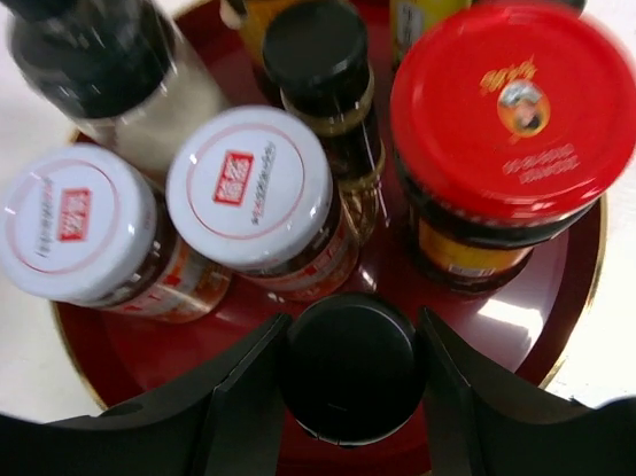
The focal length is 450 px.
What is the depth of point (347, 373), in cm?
11.3
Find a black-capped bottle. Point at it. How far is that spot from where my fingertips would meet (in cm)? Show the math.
Where the fingertips would meet: at (354, 321), depth: about 14.9 cm
Black-capped bottle: at (350, 374), depth: about 11.3 cm
Forward = object depth - fingertip depth = 11.3 - 14.9 = -3.6 cm
Right of the fingertips: about 0.0 cm
Down from the fingertips: about 0.9 cm
Straight-line distance = sqrt(forward^2 + right^2 + down^2) = sqrt((-3.6)^2 + 0.0^2 + 0.9^2) = 3.7 cm
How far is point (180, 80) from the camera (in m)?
0.198
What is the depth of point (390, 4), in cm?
20.4
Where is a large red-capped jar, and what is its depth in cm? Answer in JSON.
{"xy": [517, 99], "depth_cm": 11.7}
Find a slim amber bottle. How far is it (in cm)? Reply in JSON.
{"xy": [316, 53], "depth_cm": 16.3}
